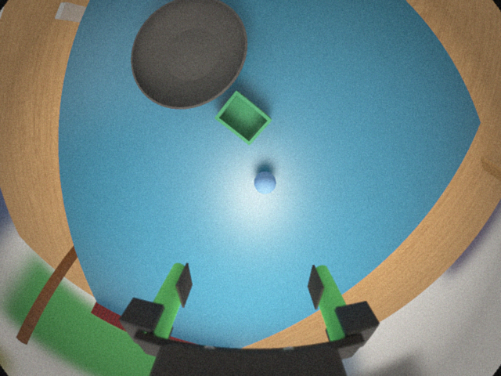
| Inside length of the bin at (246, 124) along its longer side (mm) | 64mm |
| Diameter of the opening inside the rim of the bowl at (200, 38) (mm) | 190mm |
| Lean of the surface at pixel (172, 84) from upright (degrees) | 64 degrees |
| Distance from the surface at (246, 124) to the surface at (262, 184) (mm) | 111mm |
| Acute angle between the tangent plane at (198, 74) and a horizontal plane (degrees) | 1 degree |
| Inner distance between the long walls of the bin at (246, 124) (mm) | 47mm |
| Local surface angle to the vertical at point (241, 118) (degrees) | 90 degrees |
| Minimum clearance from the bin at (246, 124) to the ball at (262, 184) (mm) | 61mm |
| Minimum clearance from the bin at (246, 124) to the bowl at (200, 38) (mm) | 12mm |
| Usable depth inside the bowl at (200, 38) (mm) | 44mm |
